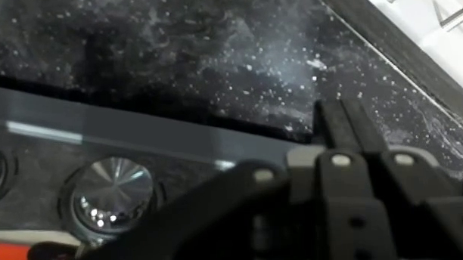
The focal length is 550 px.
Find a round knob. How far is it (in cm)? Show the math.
Position in the image: (113, 196)
Opposite edges: (84, 223), (140, 165)
Size in the image = √((140 − 84)² + (223 − 165)²) = 81 px
Actual size ≈ 2.8 cm
Depth = focal length × actual size / size in the image = 550 × 2.8 / 81 = 19.0 cm
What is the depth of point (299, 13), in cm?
20.9
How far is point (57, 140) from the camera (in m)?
0.22
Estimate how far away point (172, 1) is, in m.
0.21
